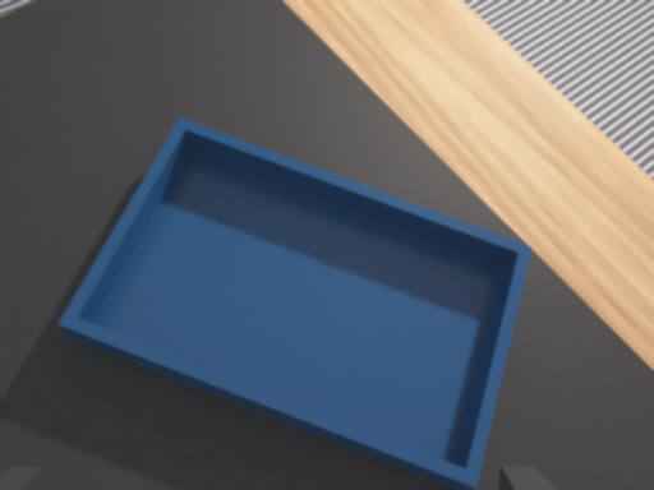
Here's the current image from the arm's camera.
Input: Looking at this photo, what's the depth of the spot at pixel <643, 47> (cm)? No need to be exact.
Output: 181 cm.
Input: Report the depth value at the tray at <309, 301>. In cm, please. No need to be exact.
Output: 41 cm.
Input: Which is the far one, the spot at pixel <627, 458> or the spot at pixel <569, 186>?
Output: The spot at pixel <569, 186>.
Input: camera to the spot at pixel <609, 290> distance pls
In cm, please. No need to be exact.
Output: 44 cm.
Input: What's the camera's distance to the spot at pixel <419, 18> (cm)? No need to be exact.
Output: 53 cm.
